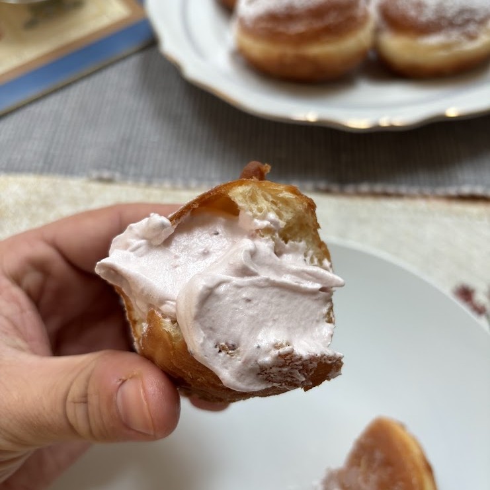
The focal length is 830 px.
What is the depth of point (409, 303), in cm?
31.2
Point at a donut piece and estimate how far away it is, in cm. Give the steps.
Position in the image: (231, 291)
Edges: (135, 223), (340, 368)
Apparent span = sqrt((340 - 135)^2 + (368 - 223)^2) = 251 px
True span: about 6.6 cm
Depth = focal length * true span / apparent span = 830 * 6.6 / 251 = 21.8 cm
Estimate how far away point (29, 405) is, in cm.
22.6
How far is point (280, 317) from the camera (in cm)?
21.6
